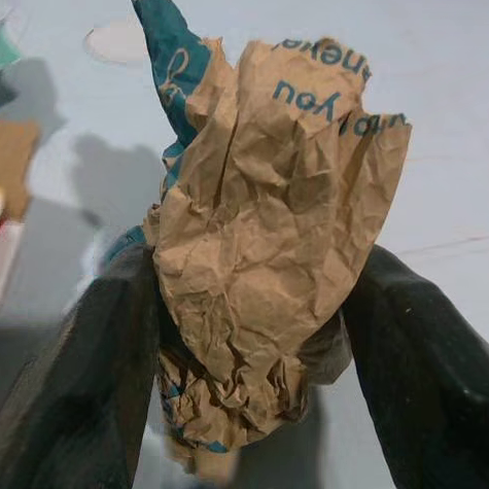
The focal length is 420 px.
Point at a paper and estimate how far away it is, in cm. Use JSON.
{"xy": [283, 177], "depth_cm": 7.6}
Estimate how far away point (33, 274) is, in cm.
12.9
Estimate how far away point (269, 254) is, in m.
0.079
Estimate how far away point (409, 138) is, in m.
0.074
